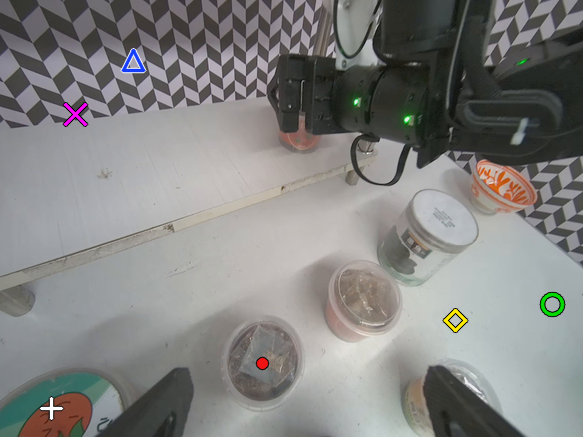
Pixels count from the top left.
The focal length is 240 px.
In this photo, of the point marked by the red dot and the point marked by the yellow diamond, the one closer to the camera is the point marked by the red dot.
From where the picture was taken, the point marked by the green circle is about 36.4 centimetres away.
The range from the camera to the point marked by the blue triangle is 39.7 centimetres.
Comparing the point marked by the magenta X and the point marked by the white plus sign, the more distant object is the point marked by the magenta X.
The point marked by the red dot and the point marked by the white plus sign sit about 13.2 centimetres from each other.
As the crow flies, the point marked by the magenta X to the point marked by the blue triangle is 12.1 centimetres.
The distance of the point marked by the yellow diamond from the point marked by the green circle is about 19.0 centimetres.
